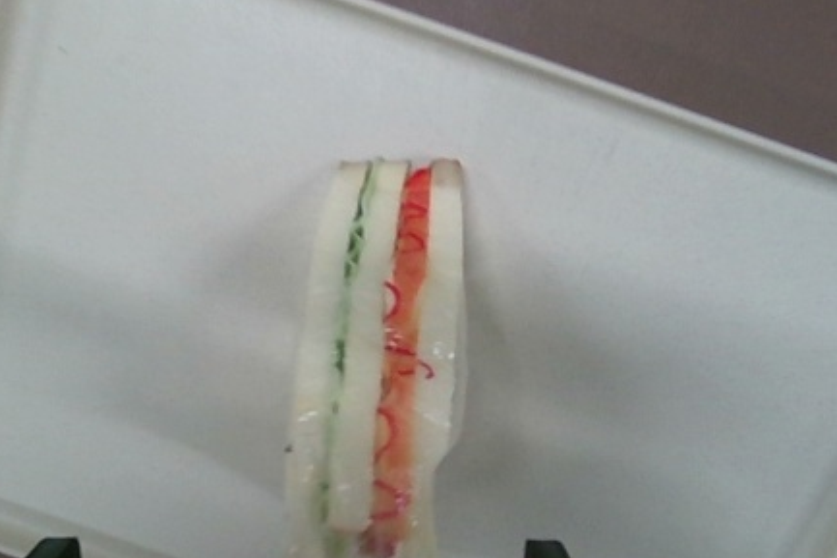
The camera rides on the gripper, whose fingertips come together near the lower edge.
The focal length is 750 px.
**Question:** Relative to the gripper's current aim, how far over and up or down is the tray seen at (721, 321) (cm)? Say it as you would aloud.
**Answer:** right: fifteen centimetres and up: three centimetres

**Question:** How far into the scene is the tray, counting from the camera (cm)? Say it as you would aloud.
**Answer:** twenty-nine centimetres

